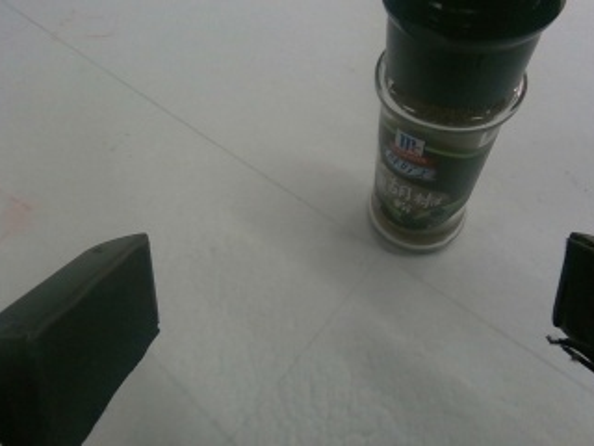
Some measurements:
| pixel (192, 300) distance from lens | 0.173 meters. |
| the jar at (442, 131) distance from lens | 0.109 meters. |
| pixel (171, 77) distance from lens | 0.249 meters. |
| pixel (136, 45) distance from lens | 0.270 meters. |
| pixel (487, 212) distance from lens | 0.177 meters. |
